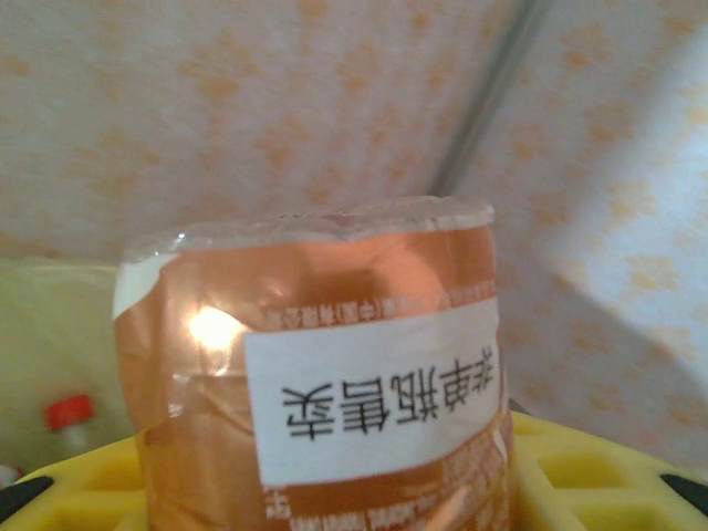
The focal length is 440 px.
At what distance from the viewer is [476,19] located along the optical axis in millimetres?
466

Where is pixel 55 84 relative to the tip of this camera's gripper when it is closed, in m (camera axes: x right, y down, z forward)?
(-0.155, -0.130, 0.132)

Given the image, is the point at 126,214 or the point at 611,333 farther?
the point at 611,333

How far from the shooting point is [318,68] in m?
0.35

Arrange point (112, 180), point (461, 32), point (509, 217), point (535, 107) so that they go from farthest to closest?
1. point (509, 217)
2. point (535, 107)
3. point (461, 32)
4. point (112, 180)

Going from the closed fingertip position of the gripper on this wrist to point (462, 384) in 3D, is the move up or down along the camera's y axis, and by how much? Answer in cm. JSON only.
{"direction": "up", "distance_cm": 1.8}

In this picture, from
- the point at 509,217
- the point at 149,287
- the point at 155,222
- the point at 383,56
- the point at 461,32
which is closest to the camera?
the point at 149,287

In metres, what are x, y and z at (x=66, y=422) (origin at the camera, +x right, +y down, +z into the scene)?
(-0.202, 0.112, 0.309)

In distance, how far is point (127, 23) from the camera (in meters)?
0.23

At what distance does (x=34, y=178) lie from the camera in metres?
0.25

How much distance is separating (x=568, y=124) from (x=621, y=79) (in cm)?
7.0

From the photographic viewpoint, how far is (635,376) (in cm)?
57.5

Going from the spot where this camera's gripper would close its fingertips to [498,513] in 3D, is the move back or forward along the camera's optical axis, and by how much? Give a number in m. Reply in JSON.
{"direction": "back", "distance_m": 0.029}

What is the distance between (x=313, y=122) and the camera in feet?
1.27

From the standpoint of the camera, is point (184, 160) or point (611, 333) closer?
point (184, 160)

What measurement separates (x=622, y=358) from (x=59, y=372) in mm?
635

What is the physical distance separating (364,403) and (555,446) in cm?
3.8

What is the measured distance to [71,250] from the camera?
0.29 m

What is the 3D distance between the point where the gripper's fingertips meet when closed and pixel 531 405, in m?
0.69

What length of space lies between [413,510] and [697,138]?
0.57 metres

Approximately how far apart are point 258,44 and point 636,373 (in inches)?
23.63

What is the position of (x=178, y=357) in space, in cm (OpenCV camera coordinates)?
(-2.2, 1.2, 5.7)

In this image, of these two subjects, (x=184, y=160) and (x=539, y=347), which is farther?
(x=539, y=347)

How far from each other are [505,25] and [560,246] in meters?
0.29

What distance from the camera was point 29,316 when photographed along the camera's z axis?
26.4 centimetres

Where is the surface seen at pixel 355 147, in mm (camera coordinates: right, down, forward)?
(7, -126, 460)

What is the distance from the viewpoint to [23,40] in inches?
8.11
